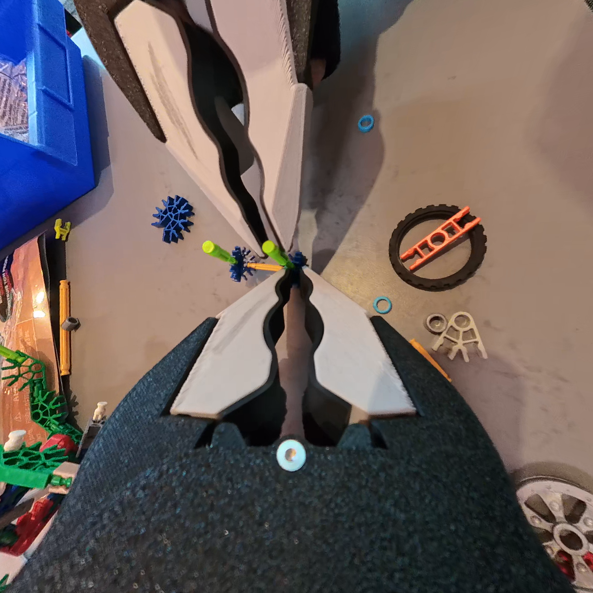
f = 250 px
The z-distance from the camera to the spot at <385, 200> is 14.7 centimetres.
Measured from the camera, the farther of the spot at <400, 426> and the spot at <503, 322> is the spot at <503, 322>.
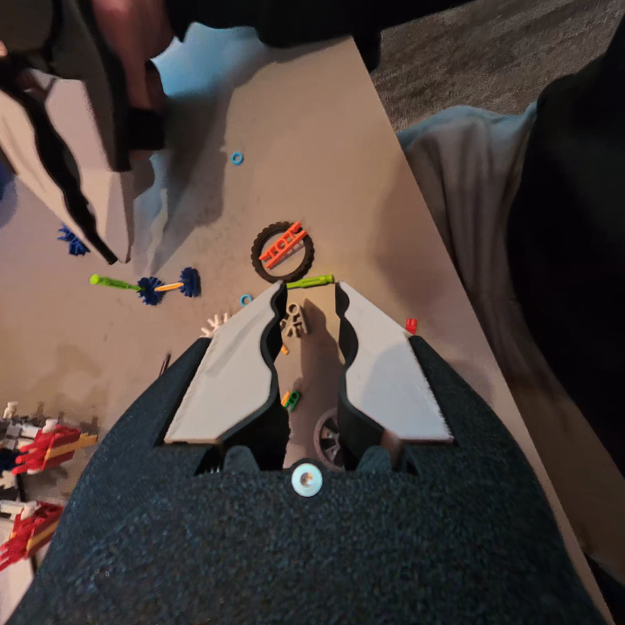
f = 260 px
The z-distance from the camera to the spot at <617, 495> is 20.5 centimetres.
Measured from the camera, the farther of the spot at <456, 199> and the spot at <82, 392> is the spot at <456, 199>.
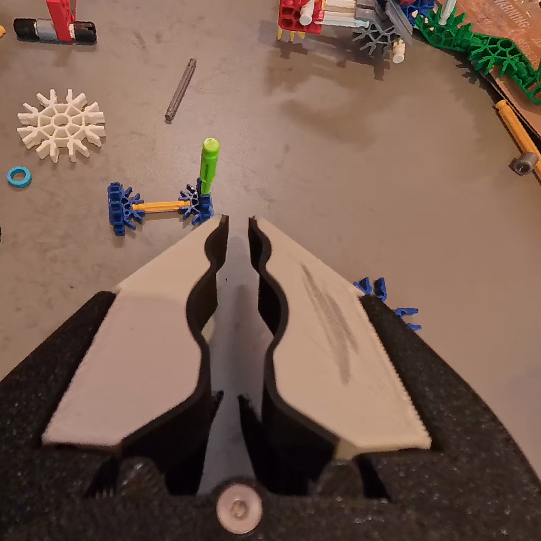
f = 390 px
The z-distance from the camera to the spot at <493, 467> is 6.4 centimetres.
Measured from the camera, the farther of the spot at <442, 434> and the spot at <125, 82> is the spot at <125, 82>.
